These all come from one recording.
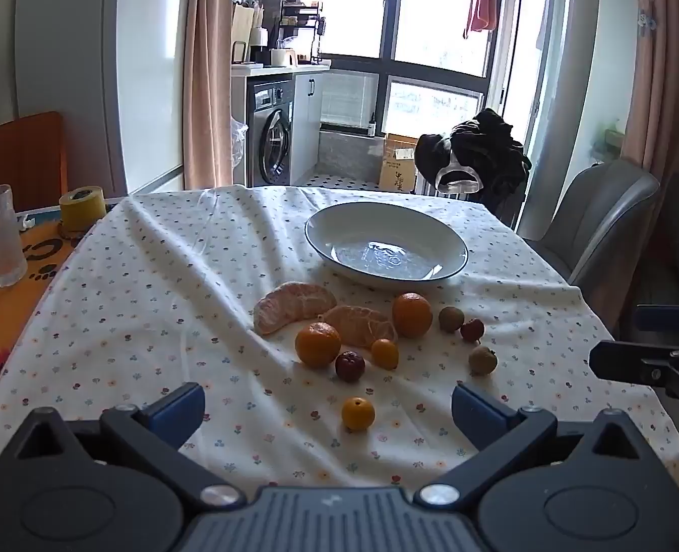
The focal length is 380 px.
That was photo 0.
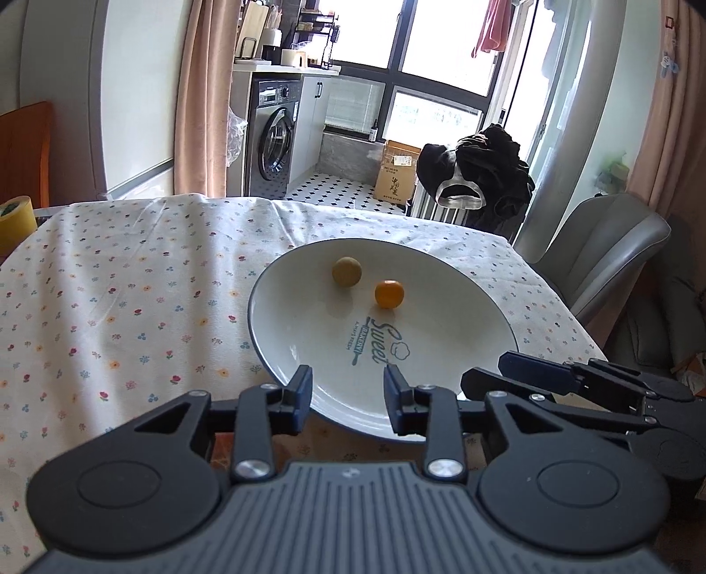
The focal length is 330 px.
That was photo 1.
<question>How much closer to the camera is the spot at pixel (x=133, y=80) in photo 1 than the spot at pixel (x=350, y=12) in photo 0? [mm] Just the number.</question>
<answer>1837</answer>
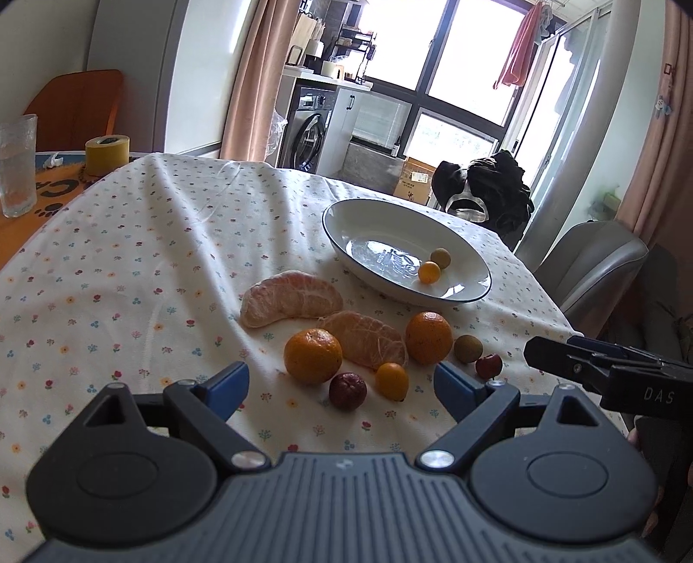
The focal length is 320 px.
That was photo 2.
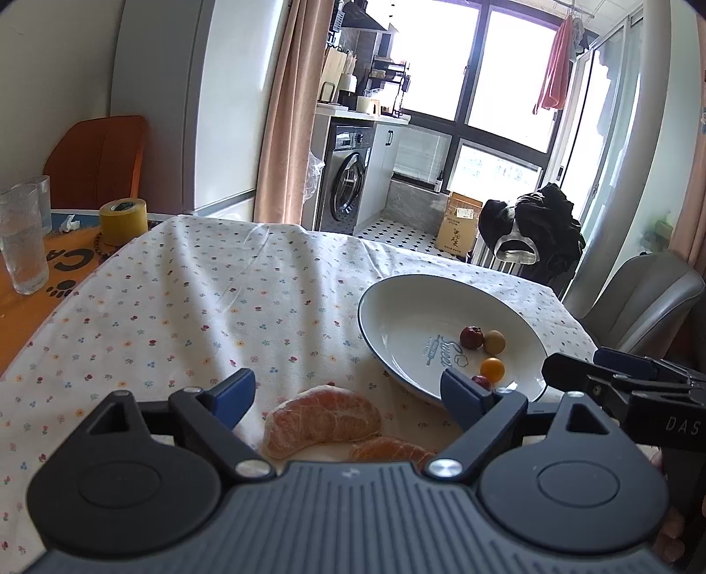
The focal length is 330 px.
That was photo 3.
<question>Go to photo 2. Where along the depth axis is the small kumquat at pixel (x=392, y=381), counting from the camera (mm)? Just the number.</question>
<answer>221</answer>
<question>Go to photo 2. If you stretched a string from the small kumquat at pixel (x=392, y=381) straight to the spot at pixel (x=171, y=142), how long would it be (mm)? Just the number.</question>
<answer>1017</answer>
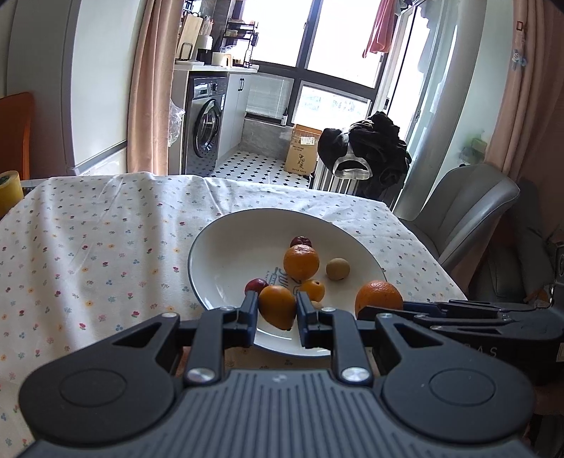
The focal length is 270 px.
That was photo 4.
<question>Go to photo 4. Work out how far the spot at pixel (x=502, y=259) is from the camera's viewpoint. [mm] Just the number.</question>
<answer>962</answer>
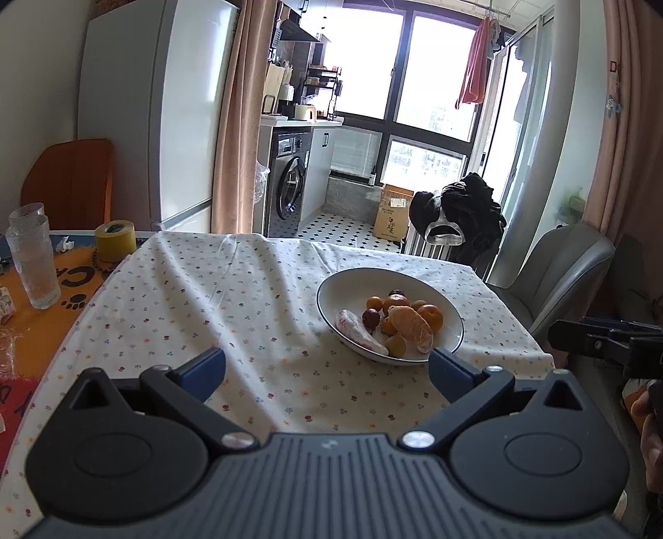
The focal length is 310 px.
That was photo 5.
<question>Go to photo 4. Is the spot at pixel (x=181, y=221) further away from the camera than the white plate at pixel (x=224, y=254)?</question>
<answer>yes</answer>
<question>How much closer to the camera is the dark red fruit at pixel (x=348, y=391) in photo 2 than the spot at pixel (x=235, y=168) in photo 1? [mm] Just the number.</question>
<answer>1199</answer>
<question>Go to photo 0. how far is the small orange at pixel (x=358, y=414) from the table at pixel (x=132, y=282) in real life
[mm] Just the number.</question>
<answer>305</answer>
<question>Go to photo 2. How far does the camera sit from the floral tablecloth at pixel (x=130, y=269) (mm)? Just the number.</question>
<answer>247</answer>
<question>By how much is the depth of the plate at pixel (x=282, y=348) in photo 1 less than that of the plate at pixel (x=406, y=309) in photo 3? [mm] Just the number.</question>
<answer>148</answer>
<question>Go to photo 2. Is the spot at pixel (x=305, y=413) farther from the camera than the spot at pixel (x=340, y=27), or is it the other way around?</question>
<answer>spot at pixel (x=340, y=27)</answer>
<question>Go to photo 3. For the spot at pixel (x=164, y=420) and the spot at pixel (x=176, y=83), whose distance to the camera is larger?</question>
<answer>spot at pixel (x=176, y=83)</answer>
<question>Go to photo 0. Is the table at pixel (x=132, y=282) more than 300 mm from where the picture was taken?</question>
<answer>yes</answer>
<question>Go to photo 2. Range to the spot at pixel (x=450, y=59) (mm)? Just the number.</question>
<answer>2120</answer>
